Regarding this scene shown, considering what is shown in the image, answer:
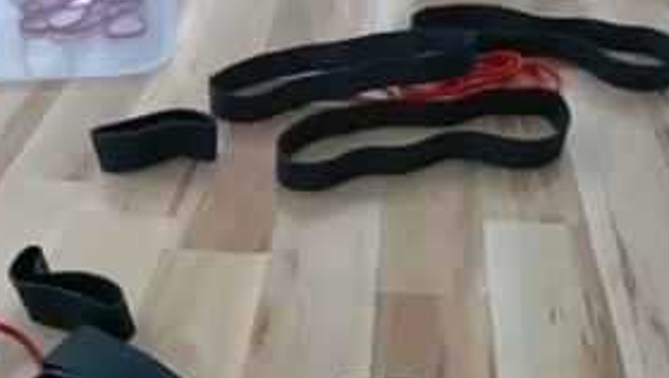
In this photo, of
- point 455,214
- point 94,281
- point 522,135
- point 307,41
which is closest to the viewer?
point 94,281

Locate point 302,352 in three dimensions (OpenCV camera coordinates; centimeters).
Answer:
(-1.2, 5.8, 27.0)

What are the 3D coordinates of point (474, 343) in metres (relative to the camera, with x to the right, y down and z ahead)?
(0.050, 0.055, 0.273)

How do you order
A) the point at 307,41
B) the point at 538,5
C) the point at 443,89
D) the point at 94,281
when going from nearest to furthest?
1. the point at 94,281
2. the point at 443,89
3. the point at 307,41
4. the point at 538,5

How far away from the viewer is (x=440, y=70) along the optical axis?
42.5cm

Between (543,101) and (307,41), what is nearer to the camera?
(543,101)

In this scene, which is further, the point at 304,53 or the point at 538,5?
the point at 538,5

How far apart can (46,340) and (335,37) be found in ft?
0.903

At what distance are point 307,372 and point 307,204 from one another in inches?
3.85

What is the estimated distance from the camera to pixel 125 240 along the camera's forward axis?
12.67 inches

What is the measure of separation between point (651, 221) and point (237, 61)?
0.802 feet

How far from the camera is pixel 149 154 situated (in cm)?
36.3

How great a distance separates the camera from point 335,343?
0.896 ft

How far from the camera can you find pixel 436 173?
1.188ft

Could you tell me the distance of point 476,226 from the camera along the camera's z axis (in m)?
0.329

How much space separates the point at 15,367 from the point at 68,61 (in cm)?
22.6

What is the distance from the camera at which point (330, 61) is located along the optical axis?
43.3cm

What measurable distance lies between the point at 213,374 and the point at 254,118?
17.0 cm

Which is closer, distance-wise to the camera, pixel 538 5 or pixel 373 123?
pixel 373 123

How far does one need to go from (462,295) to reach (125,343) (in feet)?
0.413

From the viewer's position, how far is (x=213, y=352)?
0.885 ft

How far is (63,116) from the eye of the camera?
0.407m

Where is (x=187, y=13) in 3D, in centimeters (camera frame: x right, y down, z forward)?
(-9.5, -11.2, 51.3)
